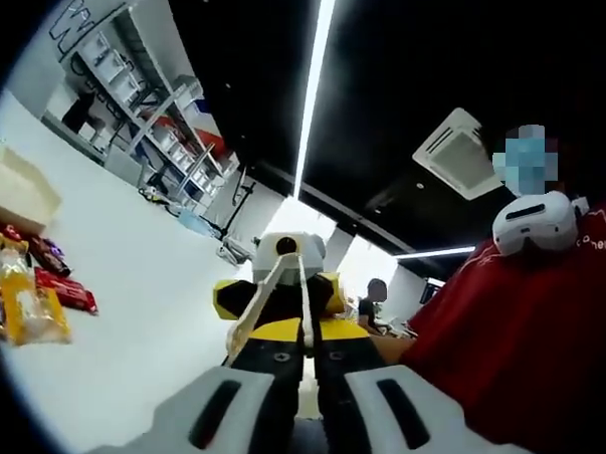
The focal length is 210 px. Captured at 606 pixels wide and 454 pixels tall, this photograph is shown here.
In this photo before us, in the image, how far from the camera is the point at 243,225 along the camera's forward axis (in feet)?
17.55

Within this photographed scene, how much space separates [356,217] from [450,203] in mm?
2530

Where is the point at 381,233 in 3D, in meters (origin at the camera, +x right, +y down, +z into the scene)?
(1.907, 0.162, 4.926)

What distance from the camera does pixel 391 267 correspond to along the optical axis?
542.7 centimetres

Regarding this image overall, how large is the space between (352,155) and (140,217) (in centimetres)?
291.3

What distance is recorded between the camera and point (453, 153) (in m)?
1.65

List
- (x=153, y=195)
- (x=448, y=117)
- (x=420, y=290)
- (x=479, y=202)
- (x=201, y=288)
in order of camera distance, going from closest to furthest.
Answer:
(x=201, y=288), (x=153, y=195), (x=448, y=117), (x=479, y=202), (x=420, y=290)

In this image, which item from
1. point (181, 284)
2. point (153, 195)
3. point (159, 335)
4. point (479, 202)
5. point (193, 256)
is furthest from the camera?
point (479, 202)

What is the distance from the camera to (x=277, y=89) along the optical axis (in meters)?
2.42

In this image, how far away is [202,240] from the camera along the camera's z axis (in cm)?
122.9

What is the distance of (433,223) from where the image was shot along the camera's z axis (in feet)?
11.08

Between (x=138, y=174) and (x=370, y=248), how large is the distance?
540.9cm

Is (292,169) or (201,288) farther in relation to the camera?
(292,169)

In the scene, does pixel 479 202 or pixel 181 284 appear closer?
pixel 181 284

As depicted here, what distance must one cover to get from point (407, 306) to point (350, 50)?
5.85m

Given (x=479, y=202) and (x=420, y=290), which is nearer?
(x=479, y=202)

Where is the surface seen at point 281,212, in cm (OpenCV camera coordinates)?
(-55.7, -38.4, 557.1)

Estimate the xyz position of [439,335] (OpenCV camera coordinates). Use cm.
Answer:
(19.9, 16.1, 23.3)

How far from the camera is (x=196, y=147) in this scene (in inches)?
131.91

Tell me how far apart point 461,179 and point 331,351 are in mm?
2577

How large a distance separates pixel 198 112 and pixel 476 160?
147.78 inches

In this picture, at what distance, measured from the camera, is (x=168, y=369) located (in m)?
0.15

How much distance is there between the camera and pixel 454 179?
192.8 cm
